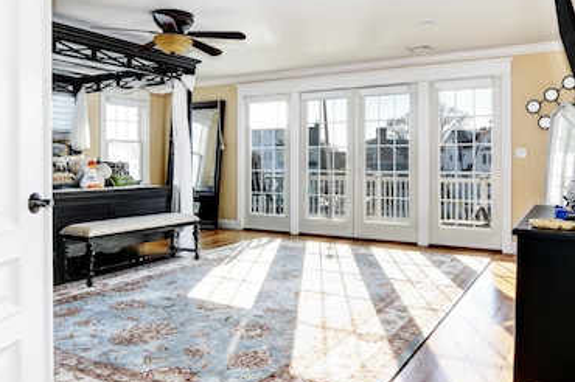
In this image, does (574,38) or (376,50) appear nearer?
(574,38)

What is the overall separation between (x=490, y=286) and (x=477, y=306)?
659mm

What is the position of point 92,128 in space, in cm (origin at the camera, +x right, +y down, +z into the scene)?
(-283, -94, 714)

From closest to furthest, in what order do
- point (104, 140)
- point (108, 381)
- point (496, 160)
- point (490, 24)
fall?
point (108, 381), point (490, 24), point (496, 160), point (104, 140)

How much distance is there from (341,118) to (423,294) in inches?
133

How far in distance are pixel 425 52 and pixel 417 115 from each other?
81 centimetres

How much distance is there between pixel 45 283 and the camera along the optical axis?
167cm

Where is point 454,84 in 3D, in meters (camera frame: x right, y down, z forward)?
(2.07, -1.32, 5.72)

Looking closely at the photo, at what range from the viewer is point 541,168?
525 centimetres

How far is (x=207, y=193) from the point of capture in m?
7.76

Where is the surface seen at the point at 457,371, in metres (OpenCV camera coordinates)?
(0.86, 0.91, 2.43)

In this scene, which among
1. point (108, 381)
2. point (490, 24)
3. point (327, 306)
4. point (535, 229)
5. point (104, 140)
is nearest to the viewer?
point (535, 229)

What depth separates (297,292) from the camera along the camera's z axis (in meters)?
3.92

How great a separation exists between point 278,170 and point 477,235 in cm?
298

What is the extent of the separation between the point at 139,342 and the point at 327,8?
2.94 metres

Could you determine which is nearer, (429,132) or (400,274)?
(400,274)

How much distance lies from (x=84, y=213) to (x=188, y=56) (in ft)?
7.25

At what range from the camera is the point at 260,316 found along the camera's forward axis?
10.9ft

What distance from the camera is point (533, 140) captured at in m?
5.27

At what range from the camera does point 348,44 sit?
17.2 ft

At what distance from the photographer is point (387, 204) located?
6.34m

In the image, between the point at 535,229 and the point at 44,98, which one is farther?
the point at 535,229

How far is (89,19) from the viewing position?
4.52 m
